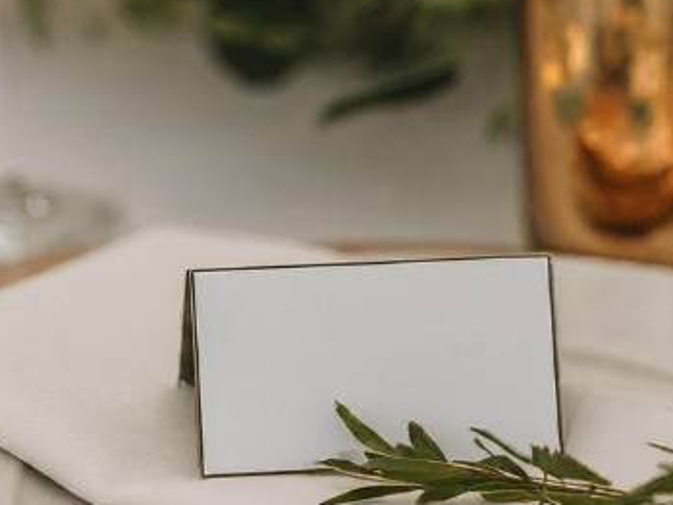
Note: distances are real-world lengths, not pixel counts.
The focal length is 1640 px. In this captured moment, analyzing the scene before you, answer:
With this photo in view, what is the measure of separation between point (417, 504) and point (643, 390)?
0.37 ft

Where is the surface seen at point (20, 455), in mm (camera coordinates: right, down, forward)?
(-73, 47, 377)

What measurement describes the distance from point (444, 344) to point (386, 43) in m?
0.43

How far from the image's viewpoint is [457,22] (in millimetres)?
773

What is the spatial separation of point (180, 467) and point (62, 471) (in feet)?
0.09

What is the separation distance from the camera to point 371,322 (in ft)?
1.30

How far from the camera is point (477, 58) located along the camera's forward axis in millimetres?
859

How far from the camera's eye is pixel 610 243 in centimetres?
60

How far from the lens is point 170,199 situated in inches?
30.0

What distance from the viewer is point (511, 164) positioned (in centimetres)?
79

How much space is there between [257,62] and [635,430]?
42 centimetres

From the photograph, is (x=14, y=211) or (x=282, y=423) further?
(x=14, y=211)

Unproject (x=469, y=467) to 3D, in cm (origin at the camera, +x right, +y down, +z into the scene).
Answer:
(3, 5, 36)

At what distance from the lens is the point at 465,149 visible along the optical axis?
2.64ft

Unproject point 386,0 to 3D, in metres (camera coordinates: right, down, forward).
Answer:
(0.02, -0.12, 0.76)

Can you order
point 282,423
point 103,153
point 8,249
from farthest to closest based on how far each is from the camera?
1. point 103,153
2. point 8,249
3. point 282,423

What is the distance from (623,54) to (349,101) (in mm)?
182

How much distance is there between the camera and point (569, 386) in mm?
437

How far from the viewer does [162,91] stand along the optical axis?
875mm

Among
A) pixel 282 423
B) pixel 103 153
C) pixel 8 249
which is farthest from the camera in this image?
pixel 103 153

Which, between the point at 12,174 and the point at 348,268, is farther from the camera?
the point at 12,174

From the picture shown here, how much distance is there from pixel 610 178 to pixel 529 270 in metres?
0.19

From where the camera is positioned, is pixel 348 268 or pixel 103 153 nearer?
pixel 348 268
